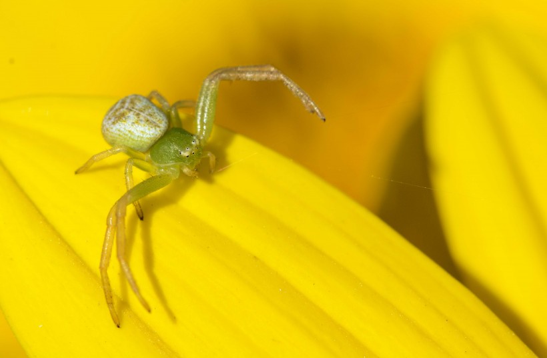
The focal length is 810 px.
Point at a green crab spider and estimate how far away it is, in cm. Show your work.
Pixel: (164, 151)
Endpoints: (100, 271), (236, 67)
Apparent size = √((236 - 100)² + (271 - 67)²) = 245 px
Physical size ≈ 1.2 cm
Distance from the camera = focal length · physical size / apparent size = 810 · 1.2 / 245 = 4.0 cm
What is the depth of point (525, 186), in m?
0.034
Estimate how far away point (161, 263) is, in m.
0.032
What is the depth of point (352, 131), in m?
0.049
